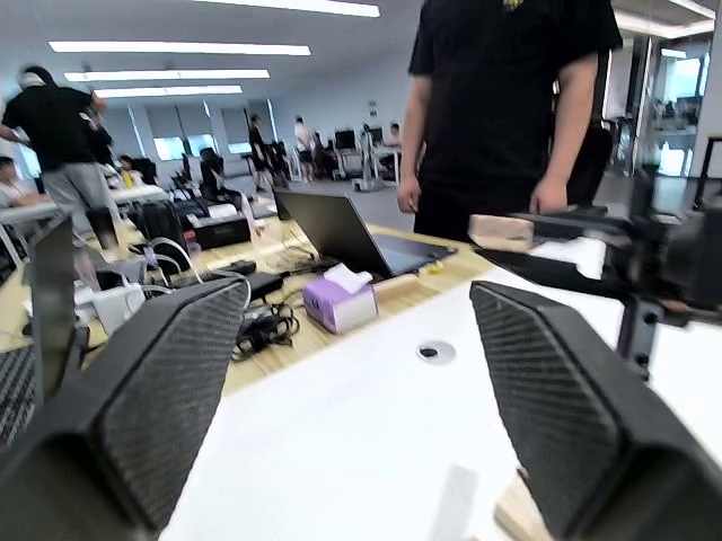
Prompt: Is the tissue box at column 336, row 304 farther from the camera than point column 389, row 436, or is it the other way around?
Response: the tissue box at column 336, row 304

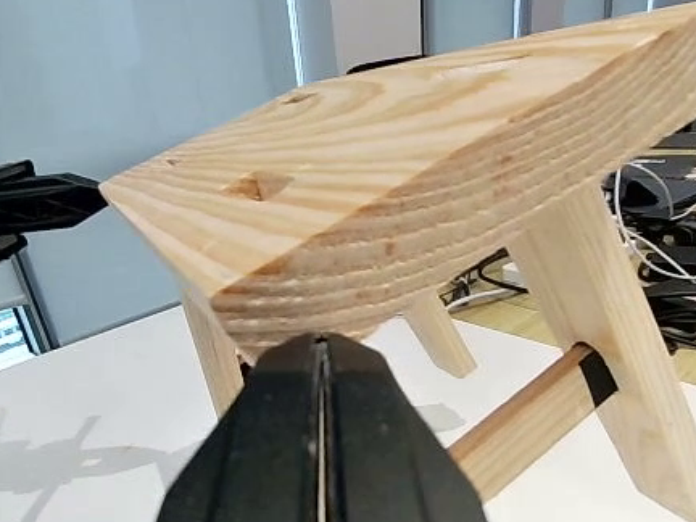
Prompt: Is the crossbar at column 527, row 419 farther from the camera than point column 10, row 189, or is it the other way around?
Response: point column 10, row 189

